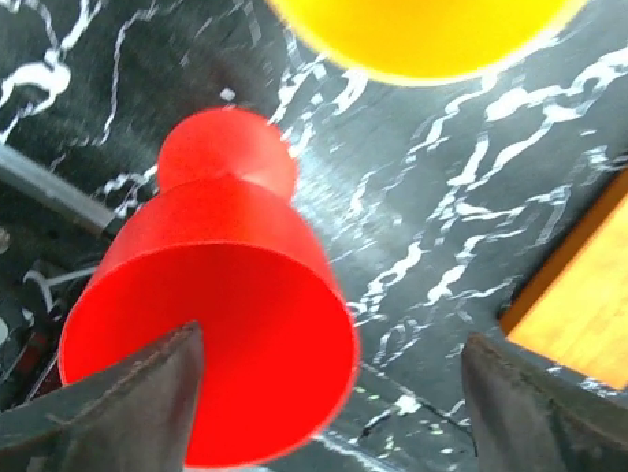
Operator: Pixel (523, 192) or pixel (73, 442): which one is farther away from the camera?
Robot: Pixel (523, 192)
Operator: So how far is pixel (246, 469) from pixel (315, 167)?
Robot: 24.9 centimetres
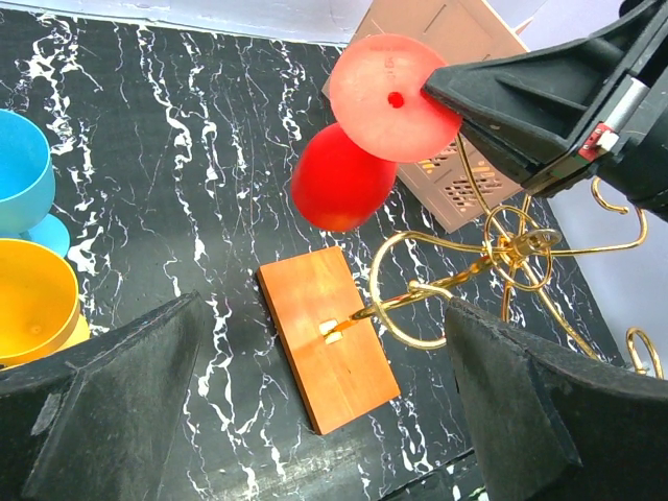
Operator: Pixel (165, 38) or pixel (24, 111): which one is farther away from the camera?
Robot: Pixel (165, 38)
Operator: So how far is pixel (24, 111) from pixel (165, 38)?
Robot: 22.5 centimetres
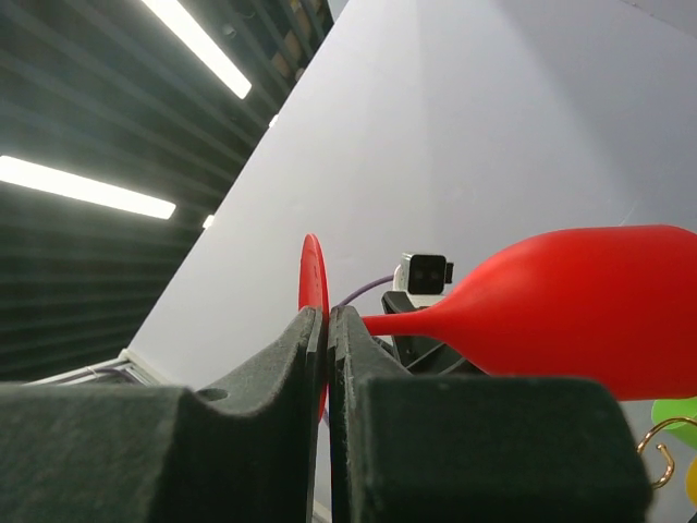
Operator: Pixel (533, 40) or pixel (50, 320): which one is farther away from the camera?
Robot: Pixel (50, 320)
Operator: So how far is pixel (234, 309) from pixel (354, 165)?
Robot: 36.3 centimetres
